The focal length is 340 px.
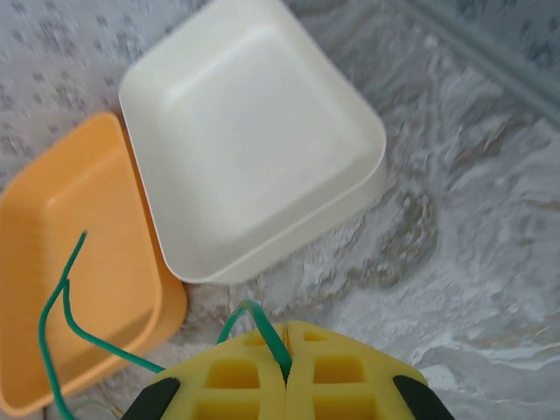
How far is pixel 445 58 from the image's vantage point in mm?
394

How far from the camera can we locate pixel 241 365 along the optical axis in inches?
2.83

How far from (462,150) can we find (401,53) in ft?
0.51

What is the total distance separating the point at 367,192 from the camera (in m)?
0.33

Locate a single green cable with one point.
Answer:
(249, 305)

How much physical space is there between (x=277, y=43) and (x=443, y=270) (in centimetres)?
38.3

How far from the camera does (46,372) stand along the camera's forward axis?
0.43 meters

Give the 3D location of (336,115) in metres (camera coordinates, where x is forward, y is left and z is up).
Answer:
(0.415, -0.067, 0.116)

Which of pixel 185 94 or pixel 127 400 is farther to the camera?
pixel 185 94

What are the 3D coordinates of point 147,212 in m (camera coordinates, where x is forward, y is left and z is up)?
(0.398, 0.156, -0.002)

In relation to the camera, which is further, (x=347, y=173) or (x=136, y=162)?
(x=136, y=162)

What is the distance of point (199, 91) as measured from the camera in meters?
0.53

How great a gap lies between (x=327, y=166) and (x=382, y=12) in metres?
0.23

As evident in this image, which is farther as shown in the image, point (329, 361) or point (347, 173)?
point (347, 173)

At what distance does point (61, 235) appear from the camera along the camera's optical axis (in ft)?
1.76

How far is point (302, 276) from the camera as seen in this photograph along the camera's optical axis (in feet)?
1.22

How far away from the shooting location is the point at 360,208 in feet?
1.15

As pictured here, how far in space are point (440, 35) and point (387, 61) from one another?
0.225 ft
